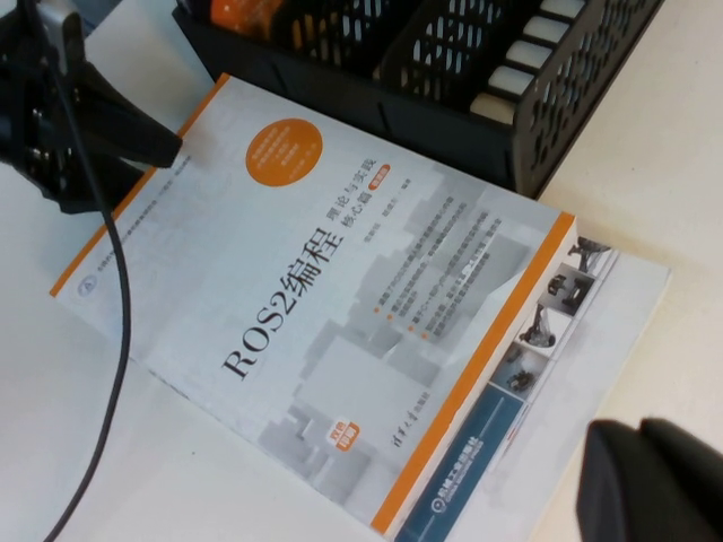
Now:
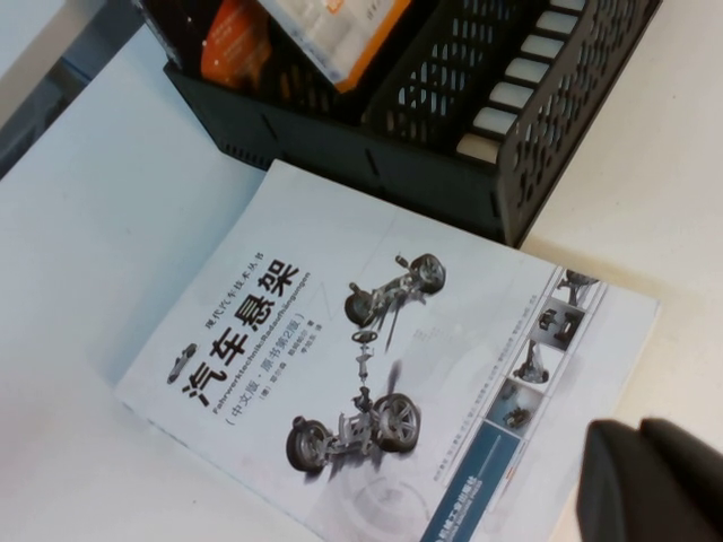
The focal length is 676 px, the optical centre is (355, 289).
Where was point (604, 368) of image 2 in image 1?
[612, 334]
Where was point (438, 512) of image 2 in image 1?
[439, 470]
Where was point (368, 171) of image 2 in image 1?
[380, 123]
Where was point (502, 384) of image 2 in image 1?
[507, 347]
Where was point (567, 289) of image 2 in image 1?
[578, 256]
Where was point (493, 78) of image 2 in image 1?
[510, 36]
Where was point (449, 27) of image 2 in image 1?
out of view
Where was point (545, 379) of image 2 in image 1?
[551, 344]
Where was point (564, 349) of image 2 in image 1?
[572, 314]
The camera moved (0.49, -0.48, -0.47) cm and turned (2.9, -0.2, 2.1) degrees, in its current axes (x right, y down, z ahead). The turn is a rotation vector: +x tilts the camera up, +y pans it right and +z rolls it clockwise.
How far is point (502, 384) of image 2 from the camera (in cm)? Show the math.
Match in image 1: (507, 347)
Lens distortion: small
With the camera's turn undone = (507, 347) rotated by (-2.9, 0.2, -2.1) degrees = (513, 376)
Parallax in x = 513 - 502 = 11 px
Pixels from centre = 513 - 355 = 158 px
Depth = (focal length * move right - pixels from centre * move ahead) / parallax = (676 * 0.49 - 158 * (-0.47)) / 11 = (331.24 - (-74.26)) / 11 = 405.5 / 11 = 36.9 cm
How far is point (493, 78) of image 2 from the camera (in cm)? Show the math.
Match in image 1: (510, 36)
Lens distortion: small
With the camera's turn undone = (510, 36) rotated by (-2.9, 0.2, -2.1) degrees = (501, 69)
Parallax in y = 69 - 78 = -9 px, too small to triangulate
Depth ~ 49.8 cm
